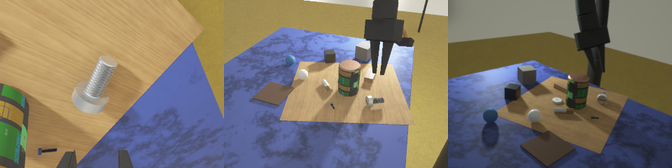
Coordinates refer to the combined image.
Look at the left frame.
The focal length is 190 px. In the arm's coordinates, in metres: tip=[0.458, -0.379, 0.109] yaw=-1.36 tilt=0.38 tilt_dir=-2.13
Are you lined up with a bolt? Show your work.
Bolt: at (95, 87)
Going straight down, the gripper lands at: (75, 62)
Gap right in the image: about 0.014 m
Gap up in the image: about -0.016 m
Image right, in the arm's axes = (cos(yaw), sin(yaw)) = (cos(-1.36), sin(-1.36)) = (0.209, -0.978)
Image up, in the arm's axes = (-sin(yaw), cos(yaw)) = (0.978, 0.209)
Move = gap right * image right + gap up * image up = 0.014 * (0.209, -0.978) + (-0.016) * (0.978, 0.209) = (-0.013, -0.017) m
Target = tip + move = (0.458, -0.379) + (-0.013, -0.017) = (0.445, -0.396) m
Distance to move = sqrt((-0.013)^2 + (-0.017)^2) = 0.021 m
Lined up (within 0.02 m)? 0.021 >= 0.02, so no
